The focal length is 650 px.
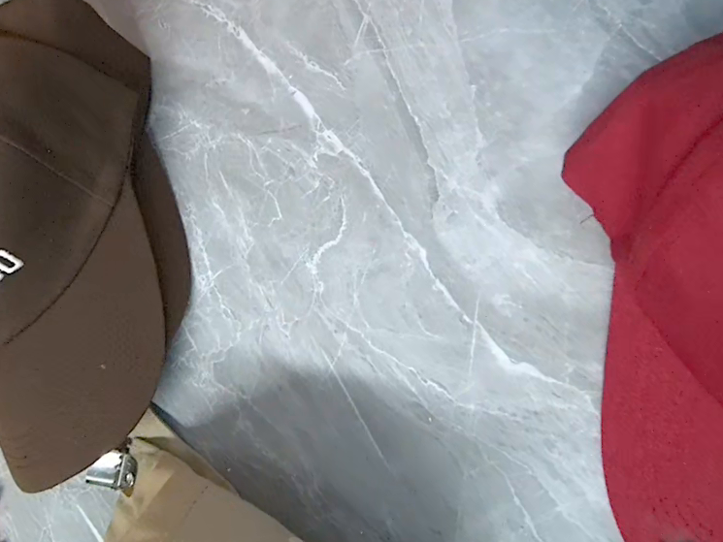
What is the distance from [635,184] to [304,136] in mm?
183

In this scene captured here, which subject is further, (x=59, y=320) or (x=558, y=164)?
(x=59, y=320)

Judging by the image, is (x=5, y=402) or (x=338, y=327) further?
(x=5, y=402)

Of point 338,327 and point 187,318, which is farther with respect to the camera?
point 187,318

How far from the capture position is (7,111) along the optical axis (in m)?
0.316

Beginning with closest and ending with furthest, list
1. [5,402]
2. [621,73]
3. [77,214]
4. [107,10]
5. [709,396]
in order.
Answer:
[709,396]
[621,73]
[77,214]
[5,402]
[107,10]

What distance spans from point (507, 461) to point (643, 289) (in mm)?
103

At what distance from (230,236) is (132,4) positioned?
172mm

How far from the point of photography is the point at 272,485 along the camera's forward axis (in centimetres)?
35.6

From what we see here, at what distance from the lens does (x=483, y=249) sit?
33.3 centimetres

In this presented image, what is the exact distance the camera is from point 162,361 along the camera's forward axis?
36.2 cm

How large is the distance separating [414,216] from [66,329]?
20.3 cm

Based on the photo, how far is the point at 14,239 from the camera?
331 millimetres

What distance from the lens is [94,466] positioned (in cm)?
38.4

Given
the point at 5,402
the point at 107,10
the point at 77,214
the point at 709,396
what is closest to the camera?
the point at 709,396

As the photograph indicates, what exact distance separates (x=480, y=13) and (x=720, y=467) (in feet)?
0.747

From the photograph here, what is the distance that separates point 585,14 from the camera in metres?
0.327

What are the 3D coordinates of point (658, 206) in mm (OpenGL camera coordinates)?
(109, 24, -245)

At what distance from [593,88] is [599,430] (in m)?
0.152

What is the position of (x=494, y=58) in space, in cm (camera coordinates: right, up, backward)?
(6.9, 10.6, -34.0)

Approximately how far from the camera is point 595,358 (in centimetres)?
31.2

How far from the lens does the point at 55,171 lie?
33.6cm

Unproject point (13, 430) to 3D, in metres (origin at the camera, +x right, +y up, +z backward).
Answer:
(-0.203, -0.085, -0.379)
